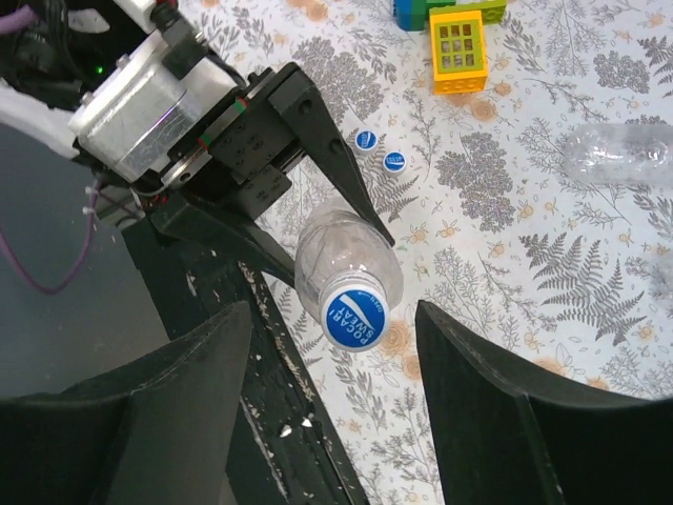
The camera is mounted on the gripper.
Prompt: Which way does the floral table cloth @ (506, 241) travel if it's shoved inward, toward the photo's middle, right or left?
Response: Left

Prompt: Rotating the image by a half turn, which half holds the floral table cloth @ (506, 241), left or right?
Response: Left

